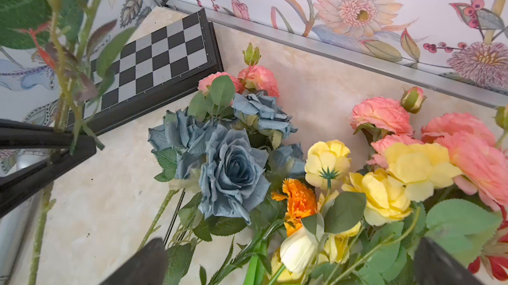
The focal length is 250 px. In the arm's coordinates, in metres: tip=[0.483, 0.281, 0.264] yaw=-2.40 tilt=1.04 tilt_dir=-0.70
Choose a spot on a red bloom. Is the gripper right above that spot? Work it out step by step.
Red bloom: at (503, 249)
Spot straight below the gripper: (331, 272)
Gap right in the image ≈ 0.160 m
Gap up in the image ≈ 0.018 m
Image right, in the arm's axes = (cos(yaw), sin(yaw)) = (cos(-2.40), sin(-2.40)) = (-0.737, -0.675)
Image up, in the arm's axes = (-sin(yaw), cos(yaw)) = (0.675, -0.737)
Move = gap right × image right + gap up × image up = 0.160 × (-0.737, -0.675) + 0.018 × (0.675, -0.737) = (-0.106, -0.121) m
Goal = tip + move = (0.483, 0.281) + (-0.106, -0.121) = (0.377, 0.160) m
Distance to move = √((-0.106)² + (-0.121)²) = 0.161 m
Lined up (within 0.02 m)? 0.161 ≥ 0.02, so no
